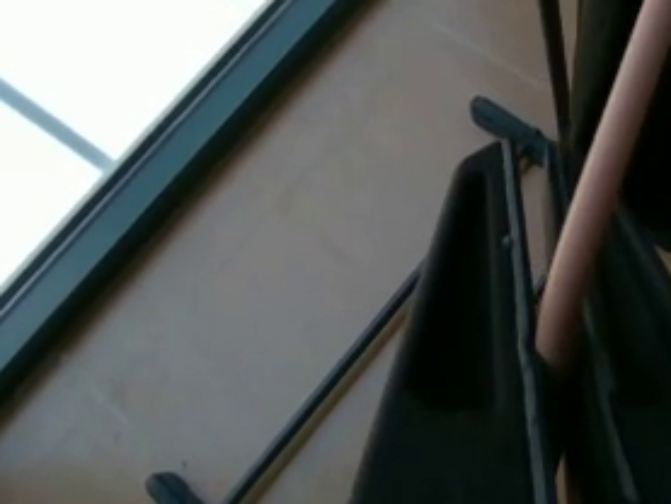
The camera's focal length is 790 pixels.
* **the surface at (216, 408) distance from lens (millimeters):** 1333
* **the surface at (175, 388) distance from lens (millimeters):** 1371
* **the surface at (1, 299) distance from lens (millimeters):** 1489
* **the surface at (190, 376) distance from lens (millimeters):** 1368
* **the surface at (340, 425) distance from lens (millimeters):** 1249
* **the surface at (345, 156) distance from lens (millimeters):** 1413
